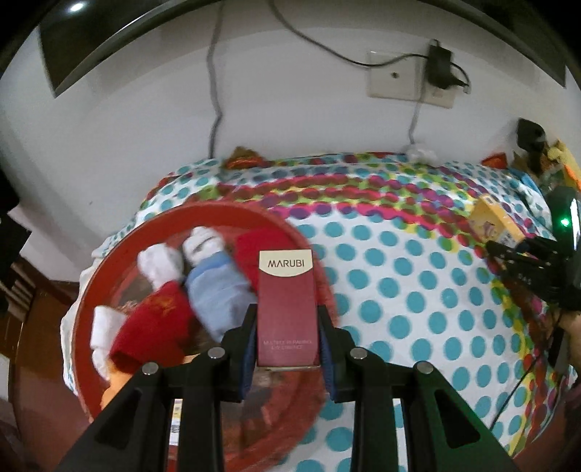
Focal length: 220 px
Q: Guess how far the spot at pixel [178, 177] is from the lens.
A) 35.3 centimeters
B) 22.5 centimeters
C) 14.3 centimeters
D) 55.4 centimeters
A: A
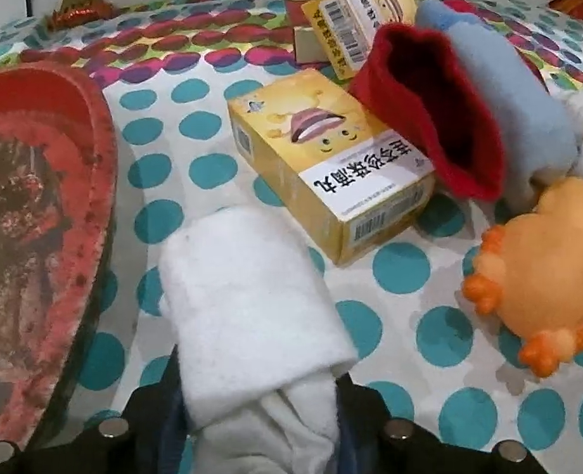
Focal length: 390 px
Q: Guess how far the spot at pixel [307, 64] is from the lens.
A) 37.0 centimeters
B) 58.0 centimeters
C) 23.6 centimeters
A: C
